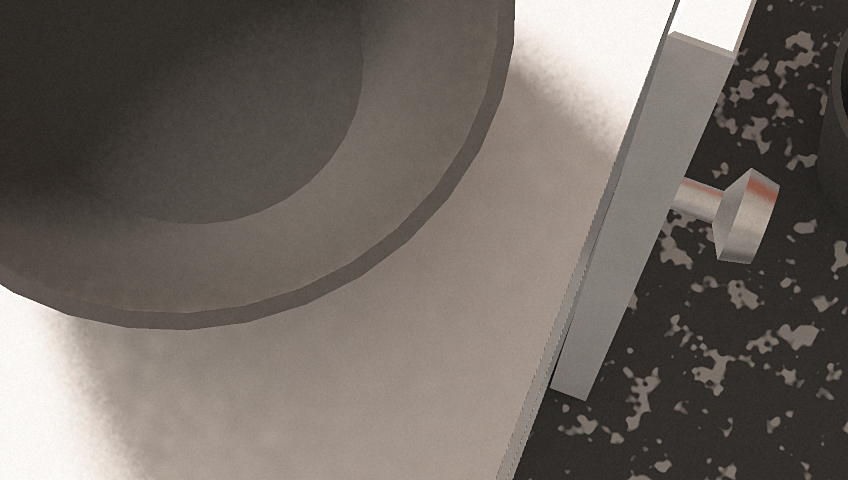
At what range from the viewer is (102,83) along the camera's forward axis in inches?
15.95

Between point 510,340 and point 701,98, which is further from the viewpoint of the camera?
point 701,98

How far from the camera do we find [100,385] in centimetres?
39.5

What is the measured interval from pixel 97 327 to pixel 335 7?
0.251ft

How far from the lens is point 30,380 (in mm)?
395

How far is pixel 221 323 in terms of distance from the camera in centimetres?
35.9

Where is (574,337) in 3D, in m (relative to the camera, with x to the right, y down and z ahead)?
(0.049, 0.032, 0.685)

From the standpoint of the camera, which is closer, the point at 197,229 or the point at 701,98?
the point at 197,229

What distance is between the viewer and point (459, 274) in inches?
15.76

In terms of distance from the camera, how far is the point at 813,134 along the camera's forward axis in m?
0.803

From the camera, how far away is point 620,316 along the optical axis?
0.637m

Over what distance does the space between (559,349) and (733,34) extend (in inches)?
14.39

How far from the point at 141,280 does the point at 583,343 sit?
32.4 cm

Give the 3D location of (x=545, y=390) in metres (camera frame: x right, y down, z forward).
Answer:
(0.044, 0.054, 0.765)

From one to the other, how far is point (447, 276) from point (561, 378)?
35.7 cm

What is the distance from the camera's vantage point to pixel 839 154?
2.406 feet

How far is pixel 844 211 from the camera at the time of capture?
786mm

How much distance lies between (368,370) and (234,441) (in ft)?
0.092

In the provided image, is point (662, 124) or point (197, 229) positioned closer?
point (197, 229)

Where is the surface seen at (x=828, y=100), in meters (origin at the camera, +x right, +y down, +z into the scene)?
(0.140, -0.048, 0.731)
